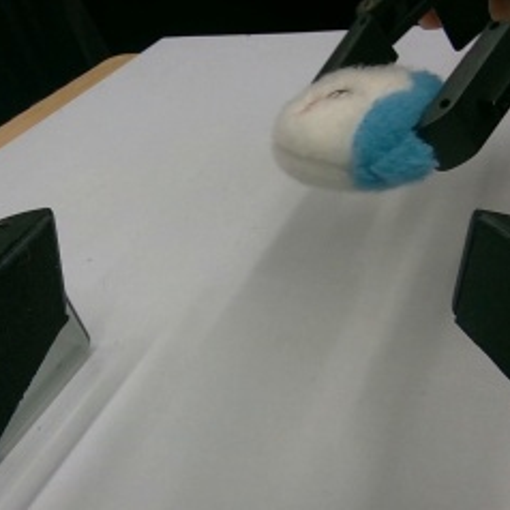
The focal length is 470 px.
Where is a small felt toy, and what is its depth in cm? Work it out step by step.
Pixel: (350, 146)
Edges: (275, 127), (414, 127)
Size in pixels = 414 - 275 = 139 px
Real size ~ 4.2 cm
Distance from the camera = focal length * real size / size in pixels = 470 * 4.2 / 139 = 14.2 cm
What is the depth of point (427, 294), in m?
0.211
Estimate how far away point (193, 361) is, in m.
0.211
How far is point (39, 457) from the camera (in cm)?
19.0
